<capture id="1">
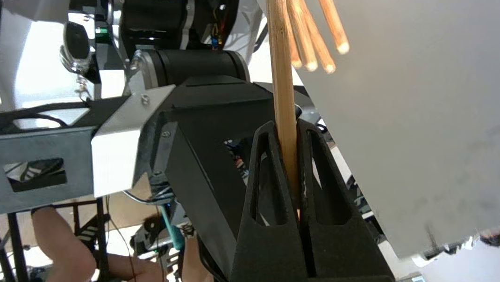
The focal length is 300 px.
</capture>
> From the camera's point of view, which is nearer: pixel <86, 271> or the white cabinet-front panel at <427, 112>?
white cabinet-front panel at <427, 112>
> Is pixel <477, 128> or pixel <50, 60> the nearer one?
pixel <477, 128>
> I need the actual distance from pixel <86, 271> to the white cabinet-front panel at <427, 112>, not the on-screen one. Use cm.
133.5
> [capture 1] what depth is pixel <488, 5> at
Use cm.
13.5
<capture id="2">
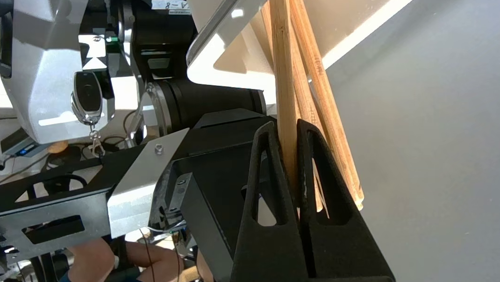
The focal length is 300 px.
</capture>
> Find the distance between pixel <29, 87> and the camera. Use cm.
54.6
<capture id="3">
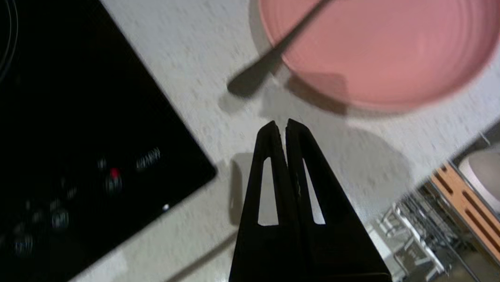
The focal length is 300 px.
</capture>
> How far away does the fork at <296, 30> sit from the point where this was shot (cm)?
26.0
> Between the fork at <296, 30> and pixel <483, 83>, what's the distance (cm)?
15.9
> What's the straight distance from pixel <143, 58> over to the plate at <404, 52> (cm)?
22.6
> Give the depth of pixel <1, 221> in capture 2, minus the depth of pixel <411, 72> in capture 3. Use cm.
4.1
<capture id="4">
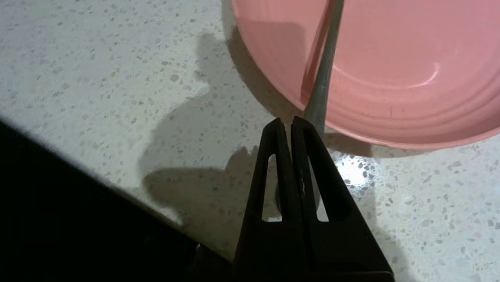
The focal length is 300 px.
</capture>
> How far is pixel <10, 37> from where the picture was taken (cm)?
21.4
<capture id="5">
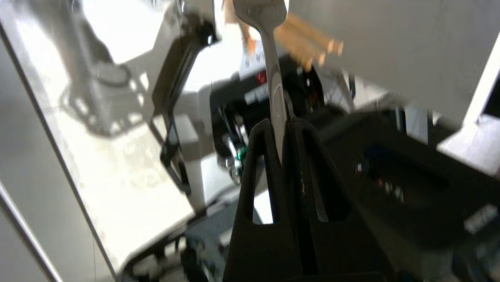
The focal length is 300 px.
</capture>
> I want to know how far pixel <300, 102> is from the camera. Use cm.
77.7
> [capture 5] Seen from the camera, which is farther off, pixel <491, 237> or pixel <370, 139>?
pixel <370, 139>
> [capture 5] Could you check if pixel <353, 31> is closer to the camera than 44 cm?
Yes.
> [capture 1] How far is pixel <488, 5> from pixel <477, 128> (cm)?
5.6
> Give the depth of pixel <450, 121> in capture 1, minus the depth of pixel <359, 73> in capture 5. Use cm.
-12.0
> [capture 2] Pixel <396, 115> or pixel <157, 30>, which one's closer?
pixel <396, 115>
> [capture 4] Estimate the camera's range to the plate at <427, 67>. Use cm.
17.7
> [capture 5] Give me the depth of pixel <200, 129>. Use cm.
69.9
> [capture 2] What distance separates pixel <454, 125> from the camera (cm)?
13.8
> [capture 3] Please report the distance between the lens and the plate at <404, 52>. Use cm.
25.0
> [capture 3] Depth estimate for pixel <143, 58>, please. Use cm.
27.3
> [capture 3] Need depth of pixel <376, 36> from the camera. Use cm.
25.7
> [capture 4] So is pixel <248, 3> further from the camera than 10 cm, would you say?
Yes.
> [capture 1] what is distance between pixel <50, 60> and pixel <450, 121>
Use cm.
65.0
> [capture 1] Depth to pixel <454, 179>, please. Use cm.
14.3
